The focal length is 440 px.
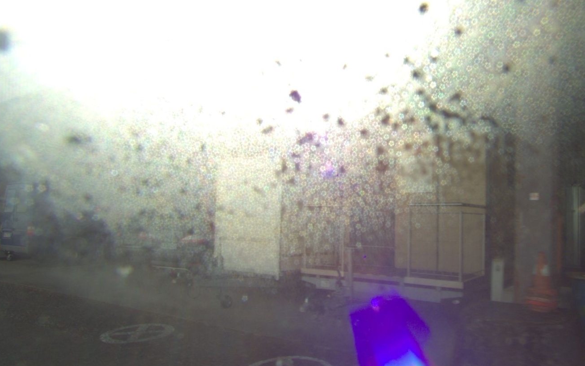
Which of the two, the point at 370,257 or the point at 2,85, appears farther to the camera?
the point at 2,85

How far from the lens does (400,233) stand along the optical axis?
260 inches

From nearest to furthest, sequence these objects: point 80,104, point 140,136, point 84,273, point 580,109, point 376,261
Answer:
point 376,261 → point 84,273 → point 580,109 → point 80,104 → point 140,136

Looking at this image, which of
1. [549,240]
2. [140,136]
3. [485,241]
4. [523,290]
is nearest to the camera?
[549,240]

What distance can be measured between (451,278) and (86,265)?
10.9 meters

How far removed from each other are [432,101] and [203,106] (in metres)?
11.0

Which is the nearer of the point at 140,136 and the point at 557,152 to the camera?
the point at 557,152

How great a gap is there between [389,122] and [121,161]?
2458 cm

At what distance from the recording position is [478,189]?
19.3ft

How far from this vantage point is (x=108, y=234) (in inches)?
548

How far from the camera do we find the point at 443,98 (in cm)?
599

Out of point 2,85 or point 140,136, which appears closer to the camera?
point 2,85

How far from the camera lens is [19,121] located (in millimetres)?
20579

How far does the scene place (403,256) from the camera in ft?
21.4

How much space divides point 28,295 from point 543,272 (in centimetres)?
843

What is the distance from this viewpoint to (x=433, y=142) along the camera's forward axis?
6360mm

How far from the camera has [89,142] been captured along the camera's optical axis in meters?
23.6

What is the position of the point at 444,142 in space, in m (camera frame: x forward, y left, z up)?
(6.26, -2.24, 0.57)

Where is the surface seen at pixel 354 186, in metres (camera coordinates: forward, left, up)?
(7.20, -1.04, -0.06)

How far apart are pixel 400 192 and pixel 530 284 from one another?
11.0ft

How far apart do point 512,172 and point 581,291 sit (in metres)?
3.47

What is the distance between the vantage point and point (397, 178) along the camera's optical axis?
6.69 meters

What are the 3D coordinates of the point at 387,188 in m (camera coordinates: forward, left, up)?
(6.87, -1.52, -0.09)
